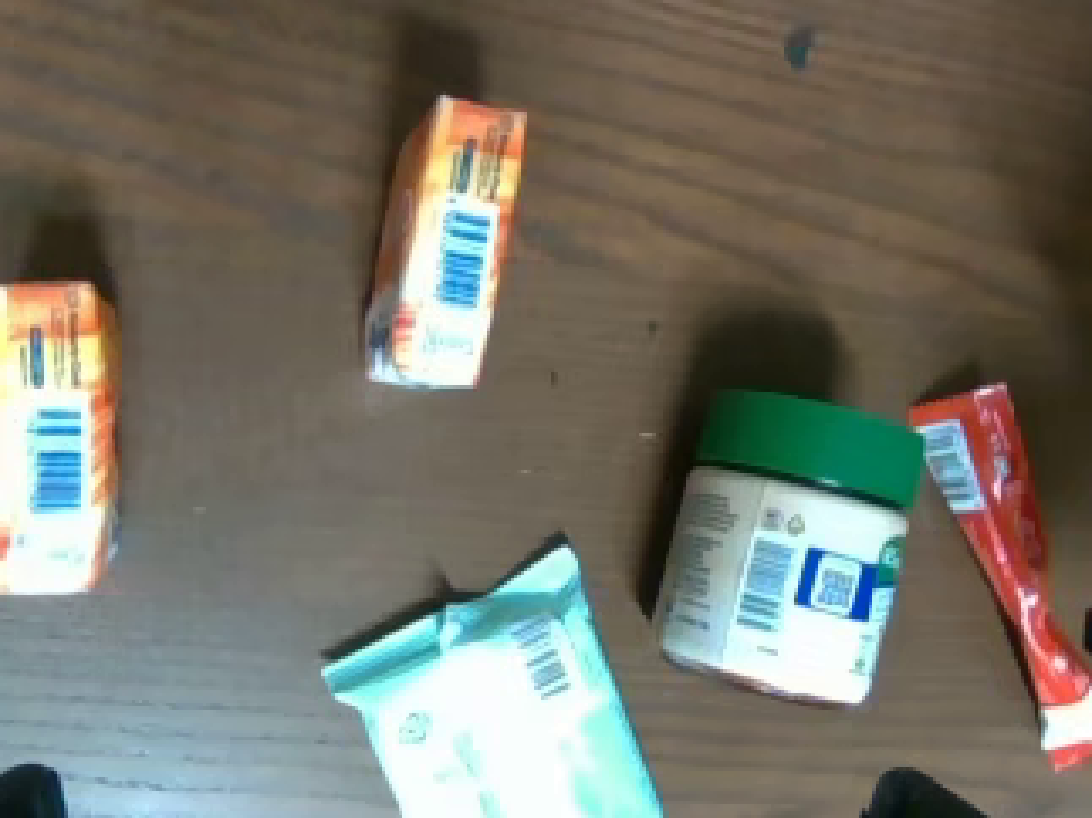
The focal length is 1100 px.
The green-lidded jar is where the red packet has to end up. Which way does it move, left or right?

left

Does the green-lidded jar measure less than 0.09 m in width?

yes

